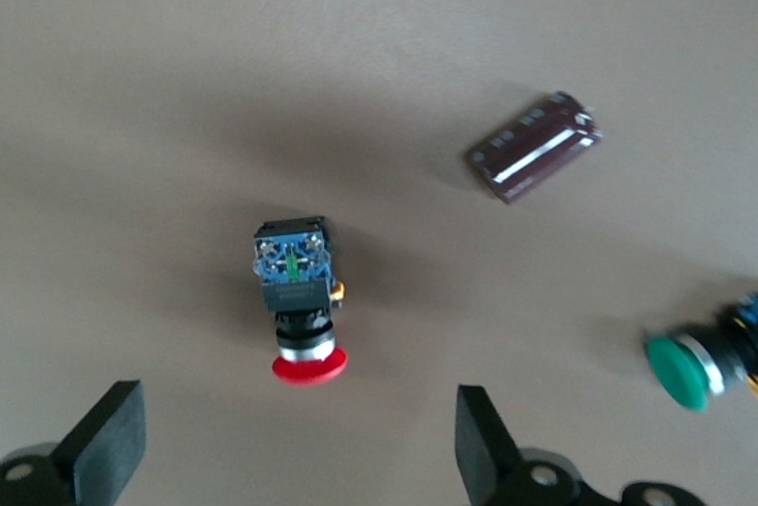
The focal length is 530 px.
Which appears later when sweeping across the photo from left to right, the red button @ 300,297 or the green button @ 706,359?
The green button

Suppose the green button @ 706,359 and the red button @ 300,297 switched positions. On which side of the green button @ 706,359 would the red button @ 300,297 then be, left or right?
Right

